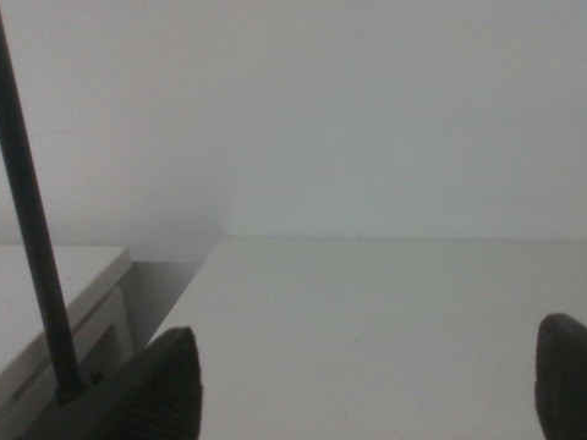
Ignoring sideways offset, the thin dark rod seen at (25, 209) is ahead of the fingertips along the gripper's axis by 28.4 centimeters.
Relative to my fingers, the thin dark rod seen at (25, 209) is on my left.
